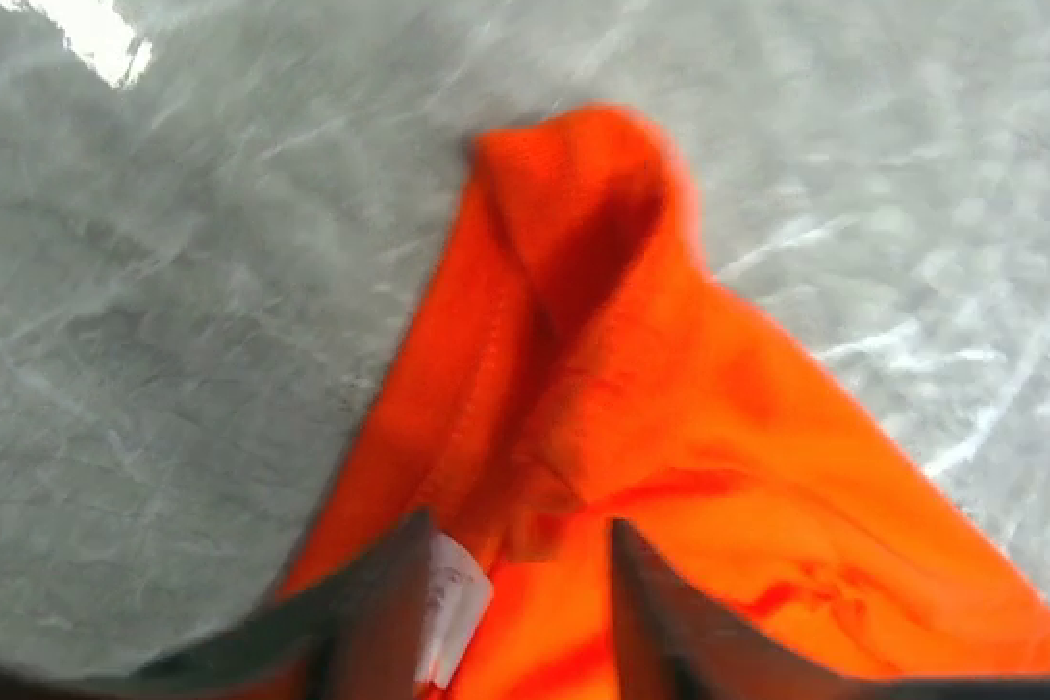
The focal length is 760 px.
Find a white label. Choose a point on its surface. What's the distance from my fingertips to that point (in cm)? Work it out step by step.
Where the fingertips would meet: pixel (519, 530), depth ≈ 14.9 cm
White label: pixel (452, 610), depth ≈ 17.3 cm
Forward = object depth - fingertip depth = 17.3 - 14.9 = 2.4 cm
Right of the fingertips ≈ -1.6 cm
Down from the fingertips ≈ 2.1 cm
Total distance = sqrt(forward^2 + right^2 + down^2) = sqrt(2.4^2 + (-1.6)^2 + 2.1^2) = 3.6 cm
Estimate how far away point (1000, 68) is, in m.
0.26
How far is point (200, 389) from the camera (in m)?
0.15
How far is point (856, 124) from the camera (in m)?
0.23
